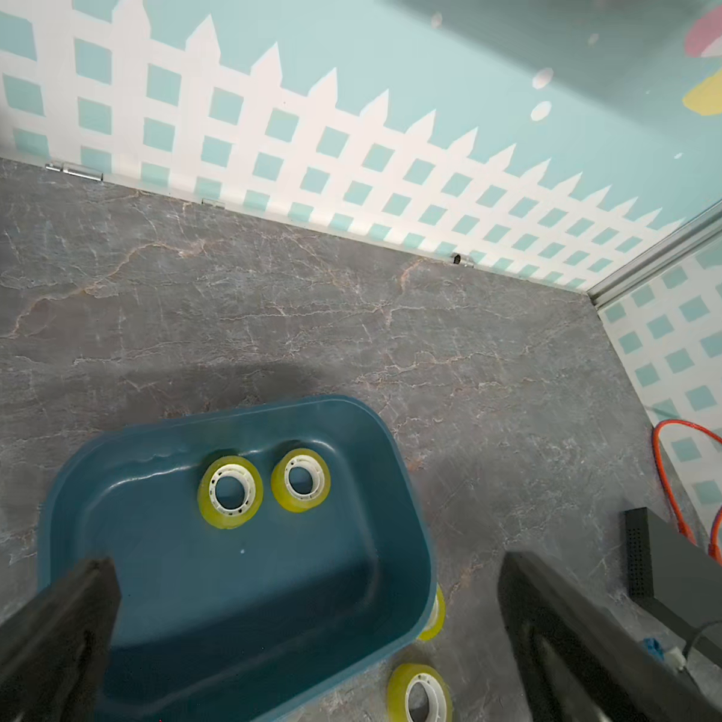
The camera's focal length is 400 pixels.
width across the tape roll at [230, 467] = 2 inches
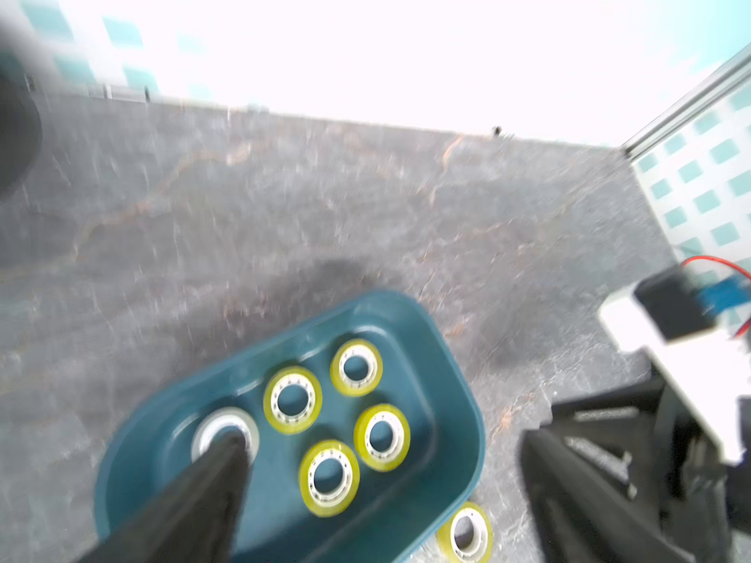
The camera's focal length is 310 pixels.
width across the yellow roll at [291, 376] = 2 inches
